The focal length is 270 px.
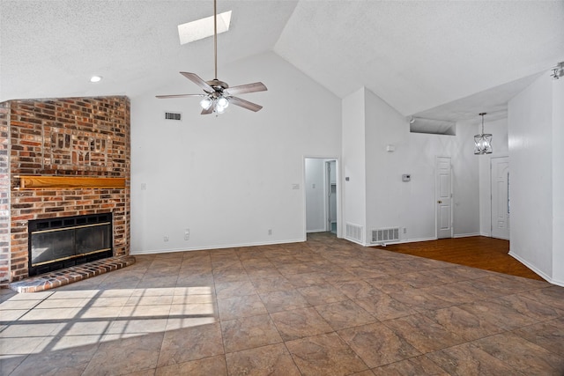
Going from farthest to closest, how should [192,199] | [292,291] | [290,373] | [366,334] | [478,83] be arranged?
[192,199], [478,83], [292,291], [366,334], [290,373]

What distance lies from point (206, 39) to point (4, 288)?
14.4ft

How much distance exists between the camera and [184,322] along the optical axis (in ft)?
8.67

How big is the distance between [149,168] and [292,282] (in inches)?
139

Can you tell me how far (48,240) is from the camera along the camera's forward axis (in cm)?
396

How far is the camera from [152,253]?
5.22 m

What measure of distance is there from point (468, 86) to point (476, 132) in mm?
3005

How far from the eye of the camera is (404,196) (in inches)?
241

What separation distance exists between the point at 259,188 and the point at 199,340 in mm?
3801

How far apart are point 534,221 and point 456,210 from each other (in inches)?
103

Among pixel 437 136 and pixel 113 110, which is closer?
pixel 113 110

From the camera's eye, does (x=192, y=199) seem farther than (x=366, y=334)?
Yes

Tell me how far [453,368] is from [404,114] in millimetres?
5251

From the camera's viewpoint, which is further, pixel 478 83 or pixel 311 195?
pixel 311 195

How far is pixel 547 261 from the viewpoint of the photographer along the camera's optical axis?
148 inches

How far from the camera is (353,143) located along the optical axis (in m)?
6.12

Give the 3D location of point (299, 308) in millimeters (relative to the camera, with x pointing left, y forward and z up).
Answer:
(-186, 2908, -1307)

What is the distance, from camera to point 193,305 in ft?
9.95

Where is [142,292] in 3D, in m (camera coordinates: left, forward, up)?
(1.76, 3.39, -1.32)

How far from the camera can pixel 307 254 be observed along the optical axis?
512 centimetres

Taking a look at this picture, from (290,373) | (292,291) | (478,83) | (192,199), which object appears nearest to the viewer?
(290,373)

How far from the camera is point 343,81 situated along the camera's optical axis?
589 centimetres

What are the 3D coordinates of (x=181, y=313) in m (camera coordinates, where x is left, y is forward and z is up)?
(1.07, 2.84, -1.32)
